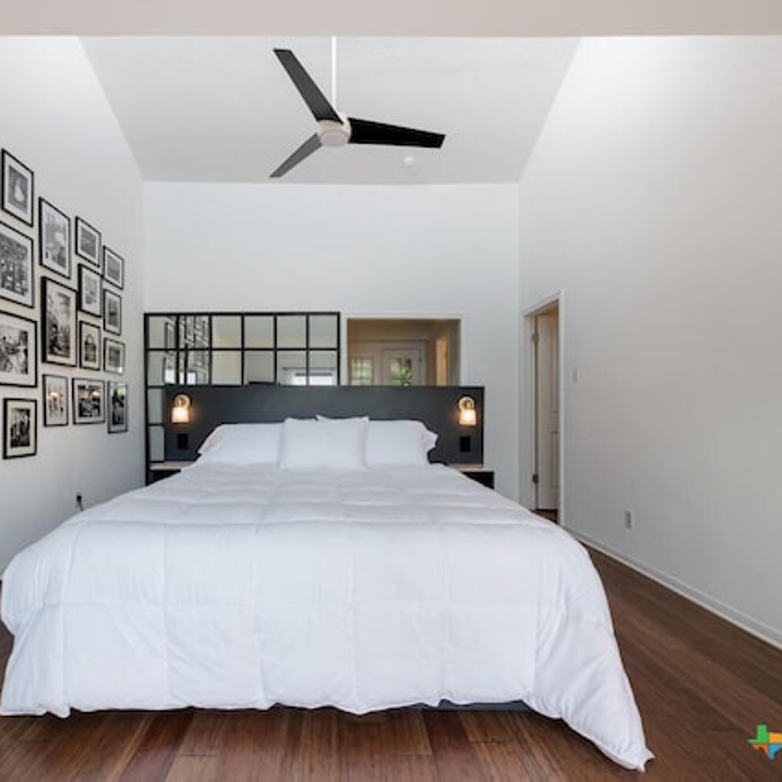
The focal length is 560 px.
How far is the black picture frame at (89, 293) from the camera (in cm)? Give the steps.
Edges: (90, 268), (89, 314)
Real span ≈ 33.1 cm
Apparent span = √((90 − 89)² + (314 − 268)²) = 46 px
Depth = focal length × real span / apparent span = 560 × 33.1 / 46 = 403.0 cm
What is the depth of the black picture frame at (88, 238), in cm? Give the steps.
Edges: (75, 217), (98, 266)
Real span ≈ 39.3 cm
Apparent span = √((98 − 75)² + (266 − 217)²) = 54 px
Depth = focal length × real span / apparent span = 560 × 39.3 / 54 = 407.6 cm
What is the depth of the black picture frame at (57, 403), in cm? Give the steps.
Edges: (55, 374), (55, 426)
Real span ≈ 33.5 cm
Apparent span = 426 − 374 = 52 px
Depth = focal length × real span / apparent span = 560 × 33.5 / 52 = 360.8 cm
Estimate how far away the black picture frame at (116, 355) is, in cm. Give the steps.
Edges: (114, 339), (113, 373)
Real span ≈ 27.8 cm
Apparent span = √((114 − 113)² + (373 − 339)²) = 34 px
Depth = focal length × real span / apparent span = 560 × 27.8 / 34 = 457.9 cm
